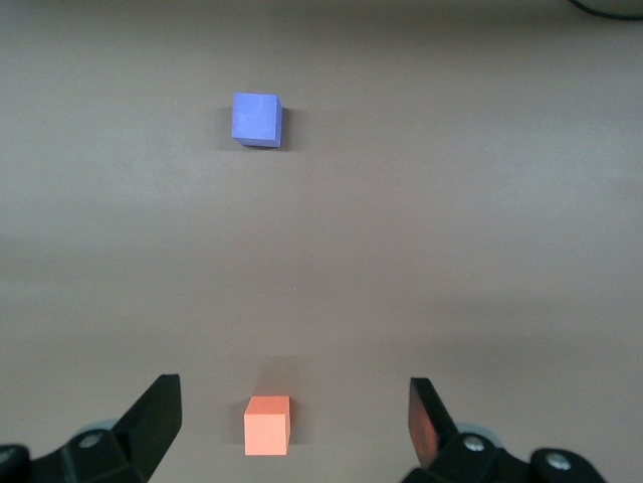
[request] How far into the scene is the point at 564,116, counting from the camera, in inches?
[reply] around 23.0 inches
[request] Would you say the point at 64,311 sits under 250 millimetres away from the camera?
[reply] no
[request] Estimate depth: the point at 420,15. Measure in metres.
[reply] around 0.572 metres
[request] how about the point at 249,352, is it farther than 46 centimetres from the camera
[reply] yes
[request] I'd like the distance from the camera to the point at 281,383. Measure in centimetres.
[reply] around 62.0 centimetres
